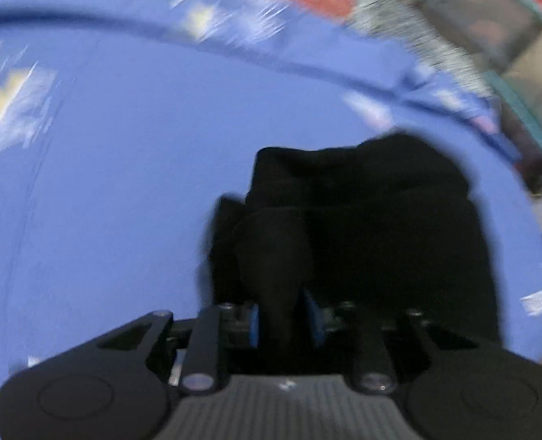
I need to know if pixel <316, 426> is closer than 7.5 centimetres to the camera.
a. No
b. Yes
b.
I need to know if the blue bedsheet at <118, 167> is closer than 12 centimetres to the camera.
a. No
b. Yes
a.
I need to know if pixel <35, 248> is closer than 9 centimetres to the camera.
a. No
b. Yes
a.
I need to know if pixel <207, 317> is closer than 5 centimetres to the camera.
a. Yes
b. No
b.
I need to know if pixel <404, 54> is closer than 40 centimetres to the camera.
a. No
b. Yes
a.
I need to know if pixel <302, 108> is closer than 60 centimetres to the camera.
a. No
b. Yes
b.
